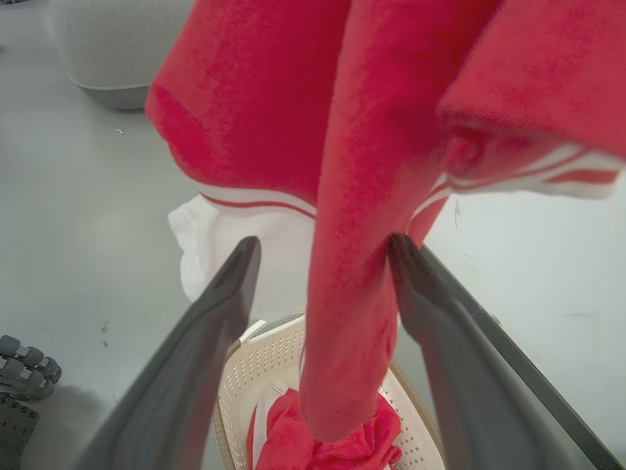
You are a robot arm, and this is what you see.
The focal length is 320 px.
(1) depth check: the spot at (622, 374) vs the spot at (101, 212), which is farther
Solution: The spot at (101, 212).
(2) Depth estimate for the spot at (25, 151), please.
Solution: Around 0.615 m.
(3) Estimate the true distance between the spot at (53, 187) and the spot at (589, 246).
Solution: Around 0.887 m.
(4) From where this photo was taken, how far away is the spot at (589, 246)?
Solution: Around 0.456 m.
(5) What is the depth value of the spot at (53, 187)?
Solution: Around 0.568 m.
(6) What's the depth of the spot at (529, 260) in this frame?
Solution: Around 0.537 m.
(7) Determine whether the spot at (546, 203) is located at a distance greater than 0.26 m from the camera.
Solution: Yes.
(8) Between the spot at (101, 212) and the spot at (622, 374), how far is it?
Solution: Around 0.847 m.
